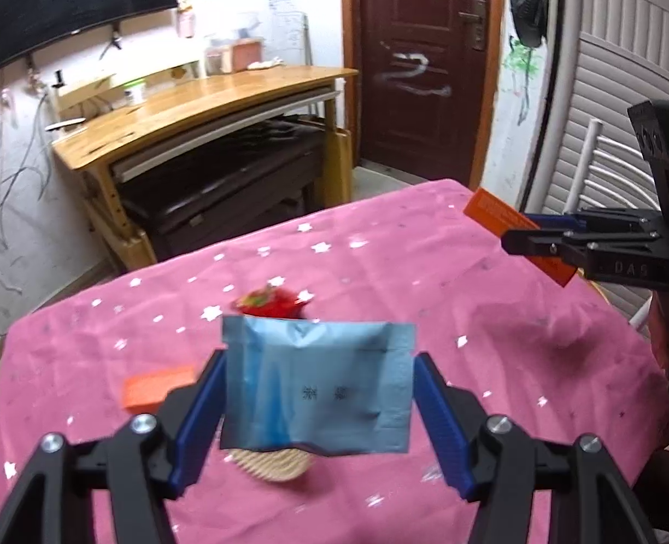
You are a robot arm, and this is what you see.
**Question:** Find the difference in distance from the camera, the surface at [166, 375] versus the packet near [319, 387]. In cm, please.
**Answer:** 8.2 cm

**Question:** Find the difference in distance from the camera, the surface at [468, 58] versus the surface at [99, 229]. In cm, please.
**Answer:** 17.5 cm

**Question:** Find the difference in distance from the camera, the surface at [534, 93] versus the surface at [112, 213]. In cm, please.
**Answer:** 35.6 cm

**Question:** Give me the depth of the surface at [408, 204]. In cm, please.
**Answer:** 38.1 cm

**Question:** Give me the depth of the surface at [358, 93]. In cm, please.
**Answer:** 185.6 cm

